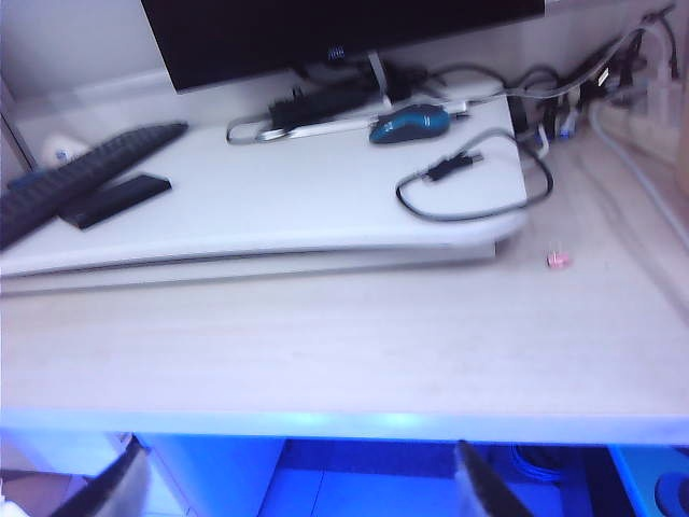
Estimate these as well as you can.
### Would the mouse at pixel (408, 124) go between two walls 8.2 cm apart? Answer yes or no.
yes

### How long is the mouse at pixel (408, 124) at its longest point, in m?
~0.091 m

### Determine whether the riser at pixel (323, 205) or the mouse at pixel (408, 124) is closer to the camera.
the riser

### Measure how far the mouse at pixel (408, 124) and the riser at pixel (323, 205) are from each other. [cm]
~15.8 cm

